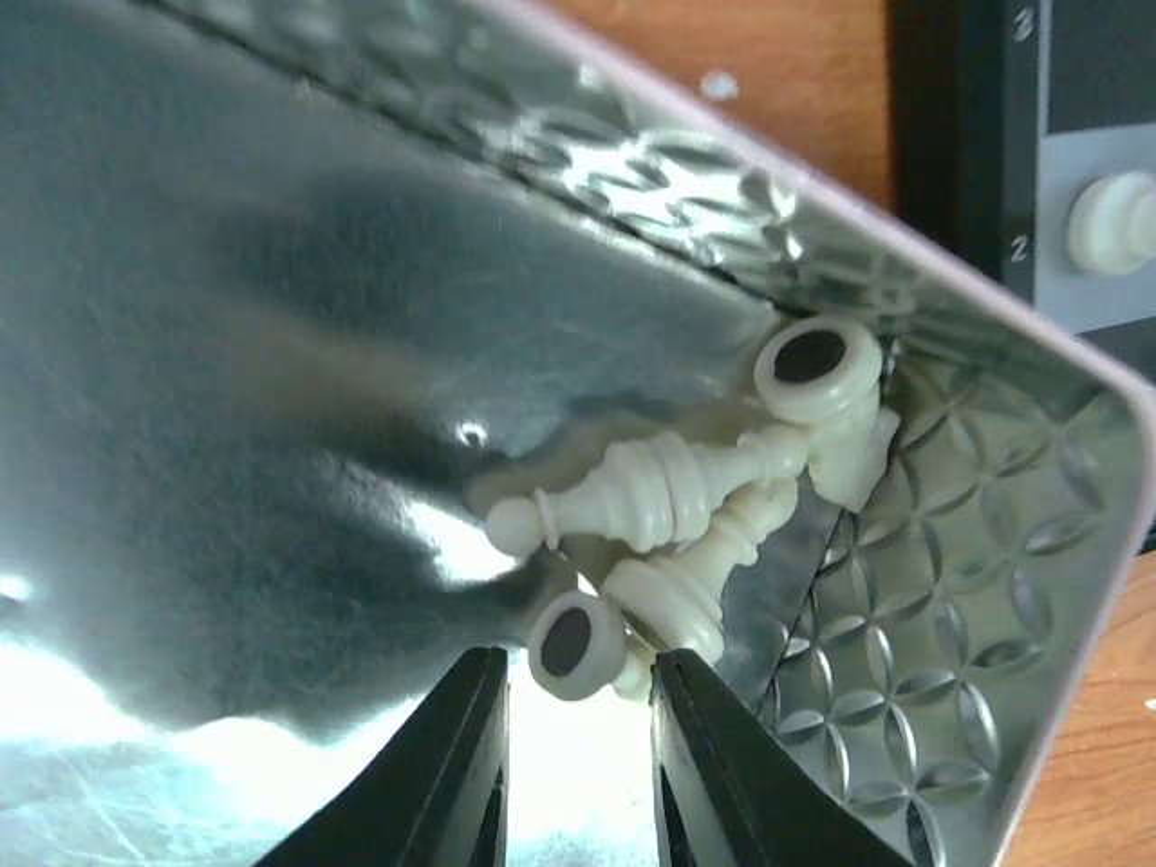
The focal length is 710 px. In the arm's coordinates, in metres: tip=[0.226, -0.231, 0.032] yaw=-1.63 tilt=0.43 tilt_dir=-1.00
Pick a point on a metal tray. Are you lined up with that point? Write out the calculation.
Metal tray: at (338, 253)
Going straight down, the gripper lands at: (576, 684)
Gap right in the image ≈ -0.028 m
Gap up in the image ≈ 0.058 m
Image right, in the arm's axes = (cos(yaw), sin(yaw)) = (cos(-1.63), sin(-1.63)) = (-0.059, -0.998)
Image up, in the arm's axes = (-sin(yaw), cos(yaw)) = (0.998, -0.059)
Move = gap right * image right + gap up * image up = -0.028 * (-0.059, -0.998) + 0.058 * (0.998, -0.059) = (0.060, 0.025) m
New position = tip + move = (0.226, -0.231) + (0.060, 0.025) = (0.286, -0.206) m
Distance to move = sqrt(0.060^2 + 0.025^2) = 0.065 m
Lined up (within 0.02 m)? 0.065 >= 0.02, so no
